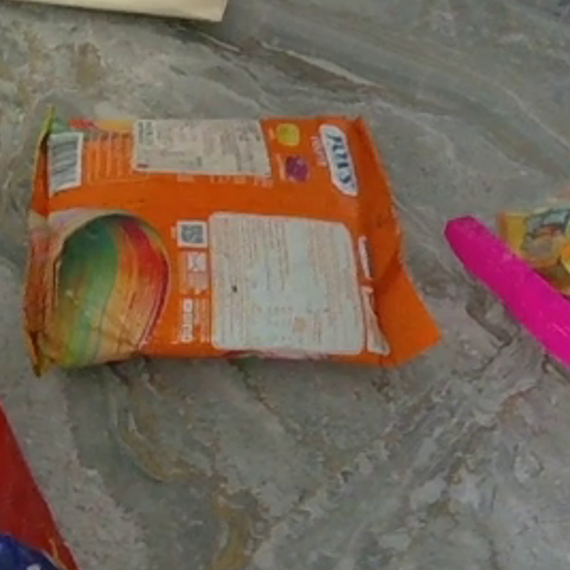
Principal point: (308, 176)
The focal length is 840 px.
Q1. Report the vector from the camera to the candy packet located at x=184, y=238 as three numbers in cm, with axes x right, y down, z forward.
A1. (-4.9, 2.5, 33.2)

